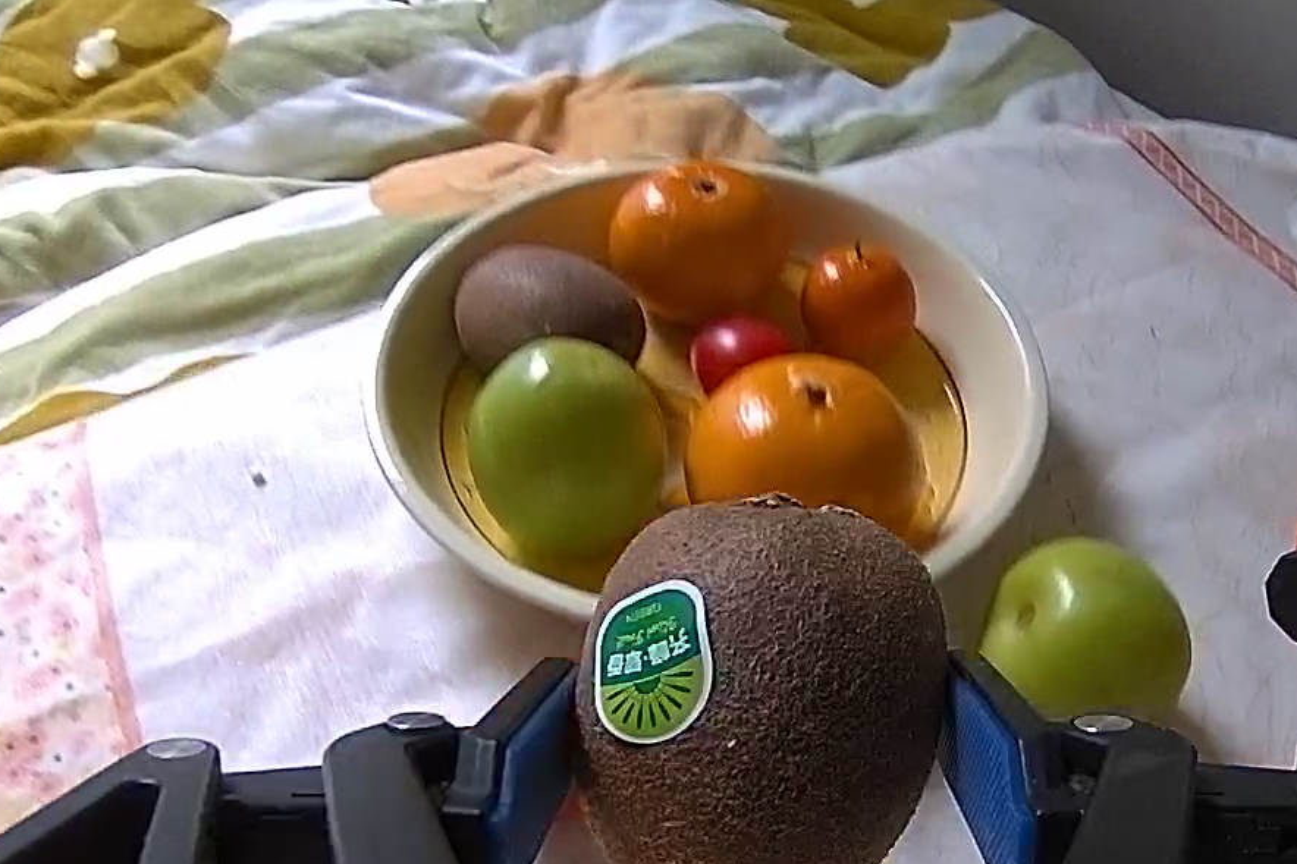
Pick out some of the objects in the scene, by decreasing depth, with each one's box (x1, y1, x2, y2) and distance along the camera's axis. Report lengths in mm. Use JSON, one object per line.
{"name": "orange fruit", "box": [800, 242, 917, 365], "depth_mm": 346}
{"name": "orange fruit", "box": [607, 160, 788, 326], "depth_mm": 343}
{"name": "cream bowl", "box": [365, 161, 1048, 623], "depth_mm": 342}
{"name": "red cherry tomato", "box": [690, 315, 795, 395], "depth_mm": 331}
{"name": "green apple", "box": [467, 337, 666, 560], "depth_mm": 272}
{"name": "orange fruit", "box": [685, 354, 926, 543], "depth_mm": 270}
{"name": "green apple", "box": [979, 537, 1191, 722], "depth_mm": 247}

